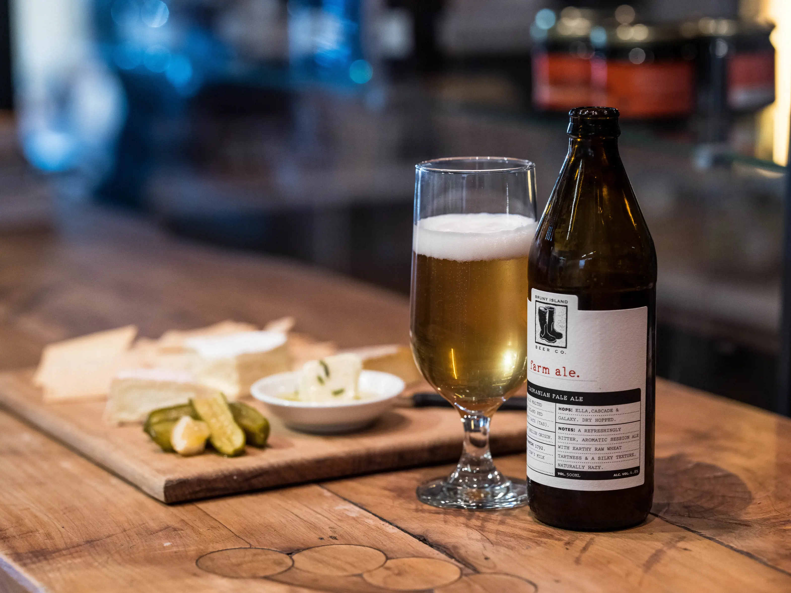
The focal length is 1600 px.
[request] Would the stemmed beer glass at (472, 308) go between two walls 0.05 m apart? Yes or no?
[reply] no
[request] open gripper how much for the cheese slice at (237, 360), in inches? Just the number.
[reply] 1.7
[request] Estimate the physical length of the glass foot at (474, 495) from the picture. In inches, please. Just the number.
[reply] 2.5
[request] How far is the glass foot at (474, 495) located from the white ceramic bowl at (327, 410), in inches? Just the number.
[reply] 4.8
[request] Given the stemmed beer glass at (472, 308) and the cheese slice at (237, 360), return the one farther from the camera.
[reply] cheese slice
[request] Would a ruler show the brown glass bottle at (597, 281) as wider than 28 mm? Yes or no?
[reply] yes
